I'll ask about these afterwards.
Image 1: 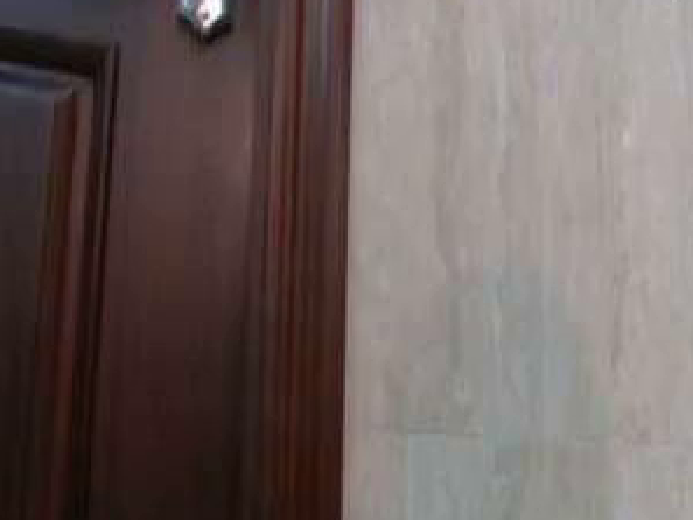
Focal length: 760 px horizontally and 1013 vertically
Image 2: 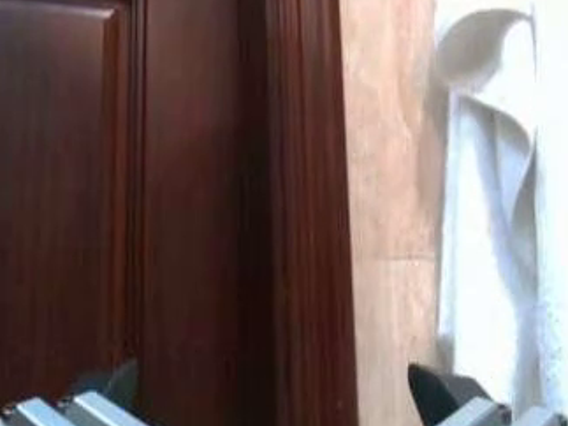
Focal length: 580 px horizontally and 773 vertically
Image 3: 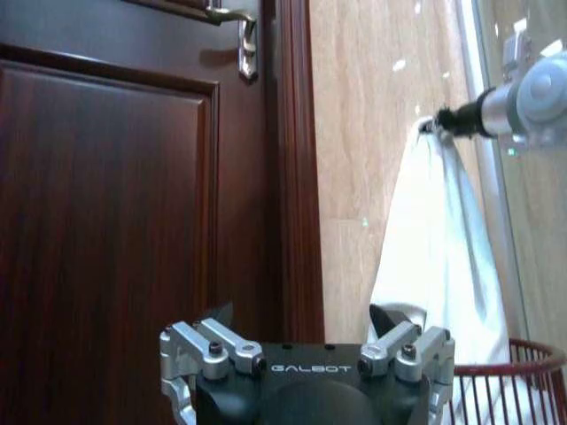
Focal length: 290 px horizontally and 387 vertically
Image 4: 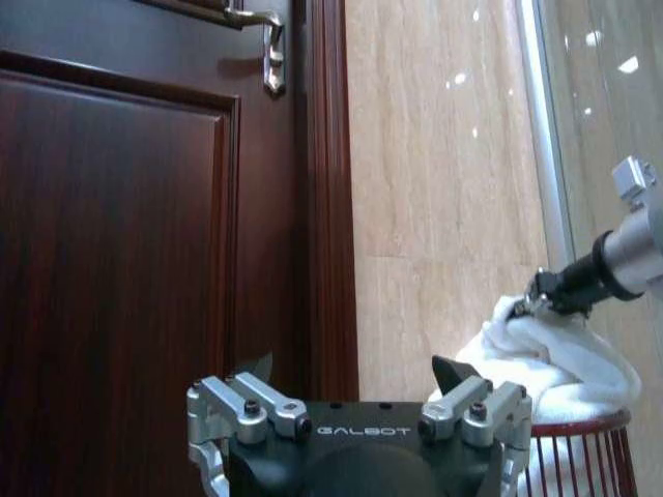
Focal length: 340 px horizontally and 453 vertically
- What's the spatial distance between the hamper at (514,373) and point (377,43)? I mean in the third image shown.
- About 0.610 meters.
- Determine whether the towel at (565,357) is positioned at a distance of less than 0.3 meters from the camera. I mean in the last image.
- No
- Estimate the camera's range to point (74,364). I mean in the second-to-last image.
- It's about 0.512 meters away.
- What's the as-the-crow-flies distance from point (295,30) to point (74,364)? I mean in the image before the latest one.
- 0.660 meters or so.
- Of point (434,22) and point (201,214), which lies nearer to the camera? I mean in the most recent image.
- Point (201,214).
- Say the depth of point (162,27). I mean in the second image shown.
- Looks like 0.650 meters.
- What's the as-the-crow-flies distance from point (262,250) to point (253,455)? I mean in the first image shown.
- 0.119 meters
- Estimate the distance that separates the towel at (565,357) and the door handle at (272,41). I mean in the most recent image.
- That's roughly 0.676 meters.
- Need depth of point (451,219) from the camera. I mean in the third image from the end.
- Somewhere near 0.632 meters.
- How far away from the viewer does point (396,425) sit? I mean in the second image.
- I'd say 0.570 meters.
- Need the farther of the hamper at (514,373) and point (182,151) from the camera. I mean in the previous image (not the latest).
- Point (182,151), by depth.
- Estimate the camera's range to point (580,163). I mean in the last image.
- Maybe 0.883 meters.
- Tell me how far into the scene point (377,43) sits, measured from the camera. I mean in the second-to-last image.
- I'd estimate 0.739 meters.
